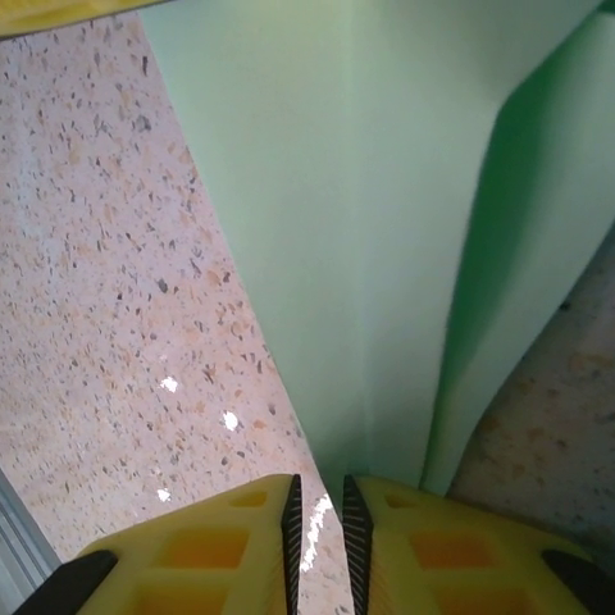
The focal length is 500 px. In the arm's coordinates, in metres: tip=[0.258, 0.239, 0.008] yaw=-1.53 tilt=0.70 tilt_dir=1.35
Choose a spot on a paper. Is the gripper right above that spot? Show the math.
Paper: at (575, 135)
Spot straight below the gripper: (335, 491)
Offset right in the picture ≈ 0.036 m
Offset up in the picture ≈ 0.063 m
Picture right, in the arm's axes = (cos(yaw), sin(yaw)) = (cos(-1.53), sin(-1.53)) = (0.041, -0.999)
Picture up, in the arm's axes = (-sin(yaw), cos(yaw)) = (0.999, 0.041)
Move = offset right × picture right + offset up × picture up = 0.036 × (0.041, -0.999) + 0.063 × (0.999, 0.041) = (0.064, -0.033) m
Target = tip + move = (0.258, 0.239) + (0.064, -0.033) = (0.322, 0.206) m
Distance to move = √(0.064² + (-0.033)²) = 0.072 m
Lined up (within 0.02 m)? 0.072 ≥ 0.02, so no
